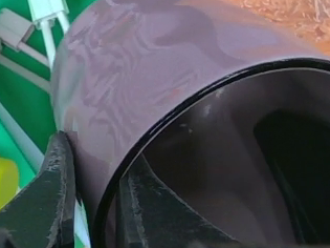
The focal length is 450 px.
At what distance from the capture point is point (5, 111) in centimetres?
28.4

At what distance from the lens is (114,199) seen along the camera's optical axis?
0.11 m

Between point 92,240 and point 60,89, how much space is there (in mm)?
54

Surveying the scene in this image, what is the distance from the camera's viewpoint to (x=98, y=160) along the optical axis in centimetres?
11.1

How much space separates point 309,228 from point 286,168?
0.02m

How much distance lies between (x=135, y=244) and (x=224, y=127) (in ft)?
0.36

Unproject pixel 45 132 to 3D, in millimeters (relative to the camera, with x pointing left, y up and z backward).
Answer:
(85, -6, -316)

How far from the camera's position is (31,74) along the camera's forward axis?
30.2 cm

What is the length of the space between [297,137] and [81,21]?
3.21 inches

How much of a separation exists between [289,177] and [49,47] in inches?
7.71

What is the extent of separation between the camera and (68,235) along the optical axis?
0.270 ft

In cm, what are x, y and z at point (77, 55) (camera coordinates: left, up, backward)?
(2.9, 2.2, -14.3)

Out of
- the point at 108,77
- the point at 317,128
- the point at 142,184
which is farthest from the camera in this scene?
the point at 317,128

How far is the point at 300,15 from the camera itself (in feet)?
1.37

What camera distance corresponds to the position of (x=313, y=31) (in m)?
0.42

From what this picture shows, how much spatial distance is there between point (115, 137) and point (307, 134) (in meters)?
0.07

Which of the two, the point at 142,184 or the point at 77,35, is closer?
the point at 142,184

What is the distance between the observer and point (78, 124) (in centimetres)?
12.6

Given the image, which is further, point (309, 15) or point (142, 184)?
point (309, 15)

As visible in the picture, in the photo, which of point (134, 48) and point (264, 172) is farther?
point (264, 172)

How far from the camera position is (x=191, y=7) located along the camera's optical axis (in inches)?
5.37

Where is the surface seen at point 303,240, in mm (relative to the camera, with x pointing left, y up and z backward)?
(-45, -38, -158)

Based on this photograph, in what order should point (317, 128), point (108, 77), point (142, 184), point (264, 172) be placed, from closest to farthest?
point (142, 184) → point (108, 77) → point (317, 128) → point (264, 172)
